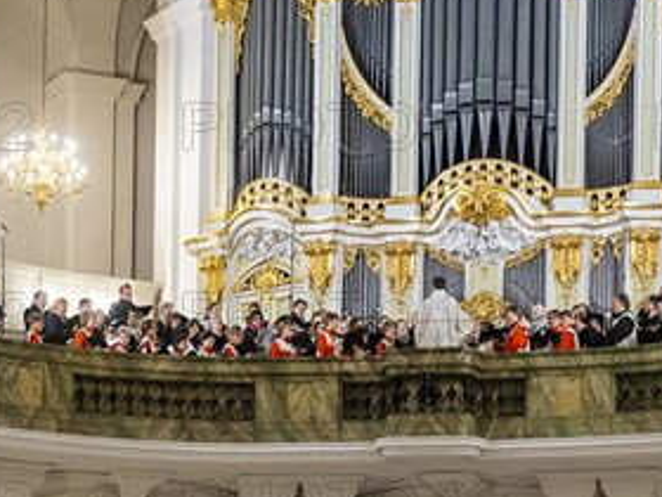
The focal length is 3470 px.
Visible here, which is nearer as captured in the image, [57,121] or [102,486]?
[102,486]

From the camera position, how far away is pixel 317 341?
29950mm

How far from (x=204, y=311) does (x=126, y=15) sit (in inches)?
200

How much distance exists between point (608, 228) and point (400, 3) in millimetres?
2998

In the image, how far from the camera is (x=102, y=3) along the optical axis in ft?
121

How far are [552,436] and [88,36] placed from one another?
9578mm

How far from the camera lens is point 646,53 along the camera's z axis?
31603 mm

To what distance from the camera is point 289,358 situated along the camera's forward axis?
2969 centimetres

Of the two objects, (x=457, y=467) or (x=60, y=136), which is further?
(x=60, y=136)

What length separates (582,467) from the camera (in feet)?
97.2

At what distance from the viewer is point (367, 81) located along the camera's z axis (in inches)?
1282

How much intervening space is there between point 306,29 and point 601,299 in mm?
3888

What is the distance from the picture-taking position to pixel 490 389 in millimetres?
29468

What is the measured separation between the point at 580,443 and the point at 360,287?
395 cm

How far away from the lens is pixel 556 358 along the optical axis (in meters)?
29.1

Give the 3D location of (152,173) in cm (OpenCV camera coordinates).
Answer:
(-187, -78, 3645)

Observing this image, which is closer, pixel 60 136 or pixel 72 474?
pixel 72 474

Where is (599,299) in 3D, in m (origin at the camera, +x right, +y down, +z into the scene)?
(2.44, 0.46, 31.56)

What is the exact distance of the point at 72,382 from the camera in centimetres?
2933

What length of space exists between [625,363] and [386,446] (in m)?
2.18

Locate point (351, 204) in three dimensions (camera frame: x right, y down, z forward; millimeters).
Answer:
(187, -408, 32377)
